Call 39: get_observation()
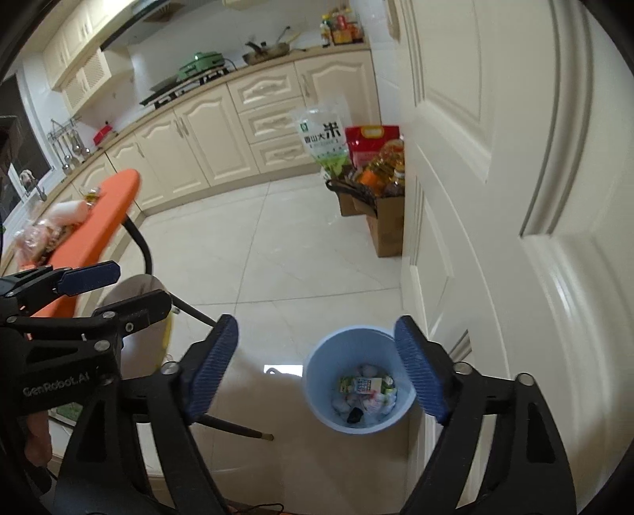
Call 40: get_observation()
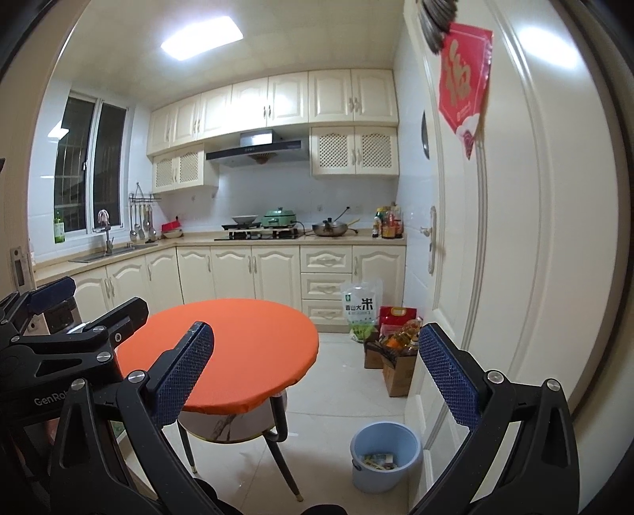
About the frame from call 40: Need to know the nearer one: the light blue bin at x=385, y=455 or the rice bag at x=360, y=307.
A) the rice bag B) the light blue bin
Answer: B
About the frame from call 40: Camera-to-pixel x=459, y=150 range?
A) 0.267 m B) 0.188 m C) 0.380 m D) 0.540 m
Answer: D
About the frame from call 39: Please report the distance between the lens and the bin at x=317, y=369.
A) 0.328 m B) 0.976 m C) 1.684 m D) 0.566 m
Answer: D
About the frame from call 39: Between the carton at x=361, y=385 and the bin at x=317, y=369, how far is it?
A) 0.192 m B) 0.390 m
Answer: A
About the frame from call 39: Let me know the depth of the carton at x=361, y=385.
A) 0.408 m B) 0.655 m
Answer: B
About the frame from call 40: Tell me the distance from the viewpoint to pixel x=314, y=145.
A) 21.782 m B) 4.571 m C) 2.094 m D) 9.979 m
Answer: C
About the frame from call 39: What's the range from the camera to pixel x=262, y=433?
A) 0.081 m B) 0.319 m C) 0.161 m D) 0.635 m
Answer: D
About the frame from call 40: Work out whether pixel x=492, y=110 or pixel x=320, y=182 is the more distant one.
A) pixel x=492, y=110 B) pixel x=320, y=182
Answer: B
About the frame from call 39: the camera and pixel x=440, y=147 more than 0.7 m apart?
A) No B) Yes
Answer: A
